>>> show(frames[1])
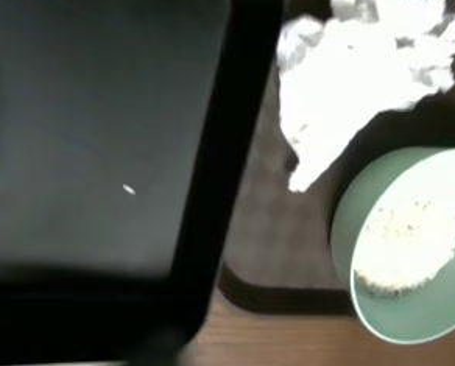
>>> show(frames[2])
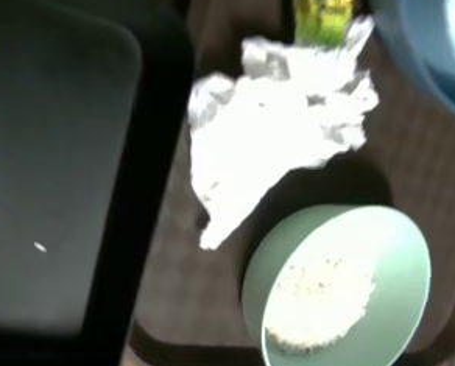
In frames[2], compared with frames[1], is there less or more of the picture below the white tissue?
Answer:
less
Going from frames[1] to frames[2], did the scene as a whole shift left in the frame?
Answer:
yes
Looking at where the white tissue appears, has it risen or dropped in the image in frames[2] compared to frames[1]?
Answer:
dropped
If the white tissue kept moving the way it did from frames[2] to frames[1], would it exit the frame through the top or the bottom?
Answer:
the top
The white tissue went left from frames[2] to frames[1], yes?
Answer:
no
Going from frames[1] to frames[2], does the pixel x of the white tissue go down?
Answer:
yes
